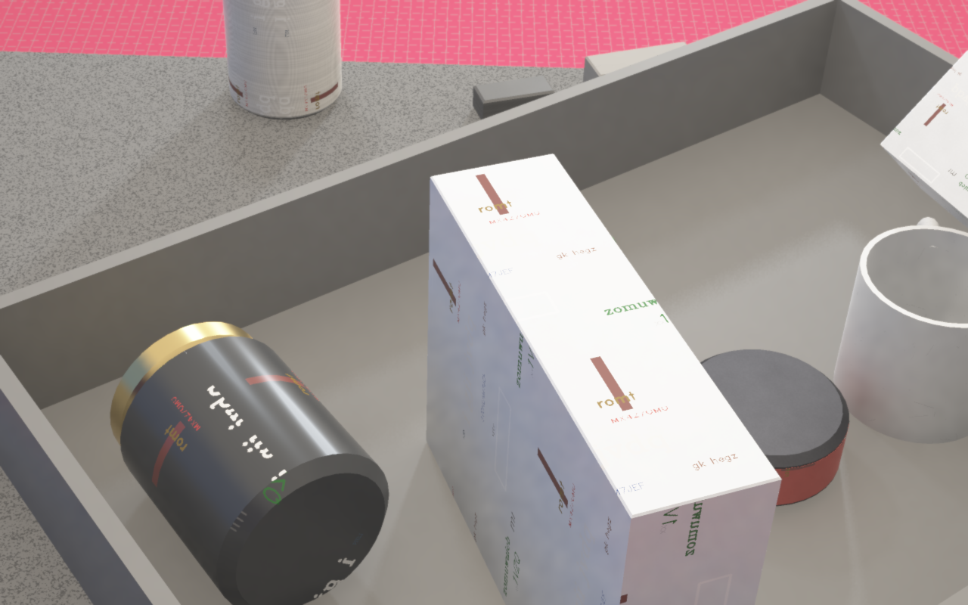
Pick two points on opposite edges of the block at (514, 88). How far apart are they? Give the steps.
True span ≈ 5.3 cm
Edge pixels: (472, 104), (545, 78)
Span in the image = sqrt((545 - 472)^2 + (104 - 78)^2) = 77 px
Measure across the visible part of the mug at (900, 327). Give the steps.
True span ≈ 11.0 cm
Edge pixels: (900, 228), (900, 439)
Span in the image = 439 - 228 = 211 px
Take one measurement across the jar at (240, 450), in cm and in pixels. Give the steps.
True span ≈ 13.9 cm
Edge pixels: (158, 340), (340, 582)
Span in the image = sqrt((340 - 158)^2 + (582 - 340)^2) = 303 px
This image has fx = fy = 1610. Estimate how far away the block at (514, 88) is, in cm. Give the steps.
Depth = focal length * true span / span in the image = 1610 * 5.3 / 77 = 110.8 cm
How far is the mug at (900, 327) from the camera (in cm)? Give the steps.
Depth = focal length * true span / span in the image = 1610 * 11.0 / 211 = 83.9 cm
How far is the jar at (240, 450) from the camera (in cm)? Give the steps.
Depth = focal length * true span / span in the image = 1610 * 13.9 / 303 = 73.9 cm
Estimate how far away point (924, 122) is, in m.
0.841
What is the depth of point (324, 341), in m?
0.875
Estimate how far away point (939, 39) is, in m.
2.680
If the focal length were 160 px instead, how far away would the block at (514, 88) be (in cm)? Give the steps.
Depth = focal length * true span / span in the image = 160 * 5.3 / 77 = 11.0 cm
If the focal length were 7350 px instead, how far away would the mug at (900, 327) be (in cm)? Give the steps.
Depth = focal length * true span / span in the image = 7350 * 11.0 / 211 = 383.2 cm
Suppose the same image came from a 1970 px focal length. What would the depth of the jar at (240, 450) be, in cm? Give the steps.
Depth = focal length * true span / span in the image = 1970 * 13.9 / 303 = 90.4 cm
